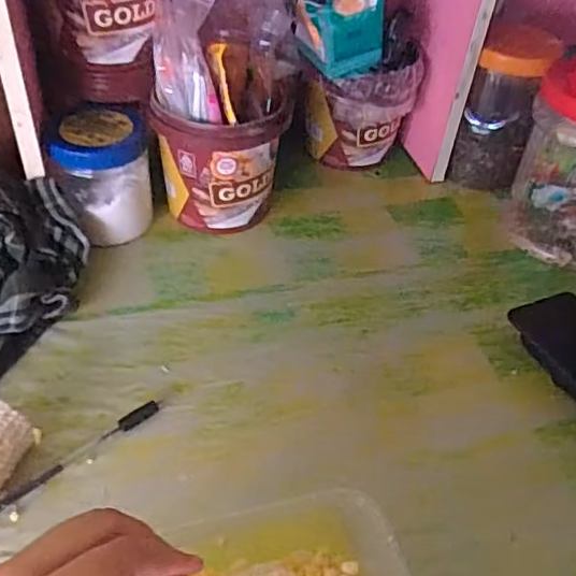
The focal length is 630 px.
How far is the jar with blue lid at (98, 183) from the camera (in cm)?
60.4
